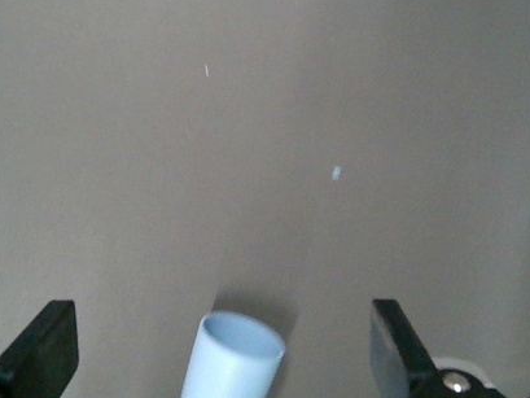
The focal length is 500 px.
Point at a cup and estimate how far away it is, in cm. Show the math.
Location: (219, 372)
Endpoints: (186, 374), (265, 397)
Size in pixels = √((265 − 186)² + (397 − 374)²) = 82 px
True size ≈ 6.9 cm
Distance = focal length × true size / size in pixels = 500 × 6.9 / 82 = 42.1 cm
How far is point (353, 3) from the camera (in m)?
0.502
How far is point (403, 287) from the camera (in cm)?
49.0
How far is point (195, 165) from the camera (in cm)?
48.2
